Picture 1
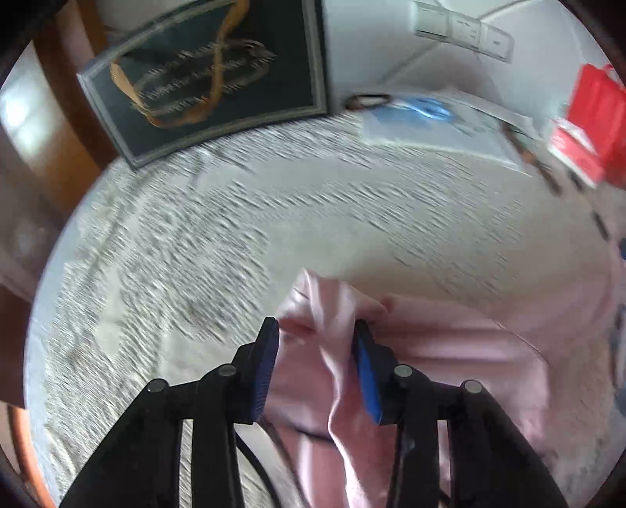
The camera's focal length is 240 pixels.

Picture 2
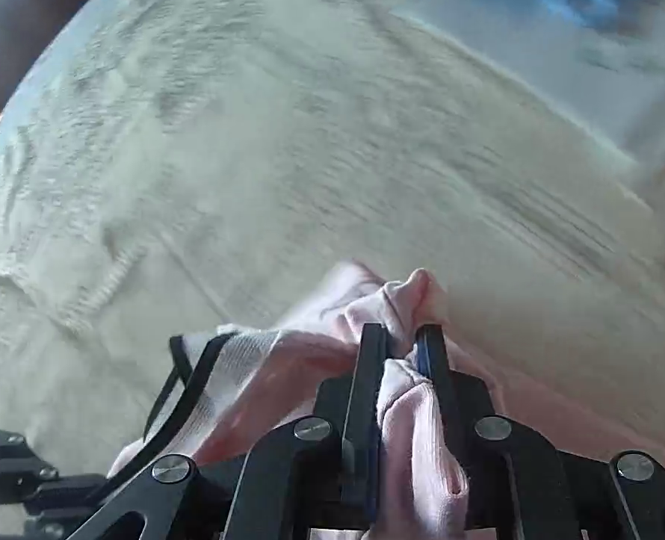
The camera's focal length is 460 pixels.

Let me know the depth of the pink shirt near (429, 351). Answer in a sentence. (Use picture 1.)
Its depth is about 0.117 metres.
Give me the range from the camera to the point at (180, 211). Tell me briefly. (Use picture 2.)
Somewhere near 0.301 metres.
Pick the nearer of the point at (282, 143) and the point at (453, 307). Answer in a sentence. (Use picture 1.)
The point at (453, 307) sits closer.
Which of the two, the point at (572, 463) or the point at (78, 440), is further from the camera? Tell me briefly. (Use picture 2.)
The point at (78, 440), by depth.
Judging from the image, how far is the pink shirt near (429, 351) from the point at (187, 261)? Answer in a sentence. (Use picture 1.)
I'd say 0.173 metres.
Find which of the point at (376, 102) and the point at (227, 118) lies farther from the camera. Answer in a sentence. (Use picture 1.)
The point at (376, 102) sits farther back.
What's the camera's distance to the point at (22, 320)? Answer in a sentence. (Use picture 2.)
I'd say 0.349 metres.
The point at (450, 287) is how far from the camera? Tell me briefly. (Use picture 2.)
About 0.222 metres.
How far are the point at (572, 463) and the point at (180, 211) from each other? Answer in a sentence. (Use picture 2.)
That's roughly 0.283 metres.
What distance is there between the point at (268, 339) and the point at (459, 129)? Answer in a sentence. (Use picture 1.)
The distance is about 0.300 metres.
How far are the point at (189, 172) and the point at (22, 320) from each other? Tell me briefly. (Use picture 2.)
Roughly 0.221 metres in a straight line.
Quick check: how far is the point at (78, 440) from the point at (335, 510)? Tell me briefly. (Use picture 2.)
Close to 0.305 metres.
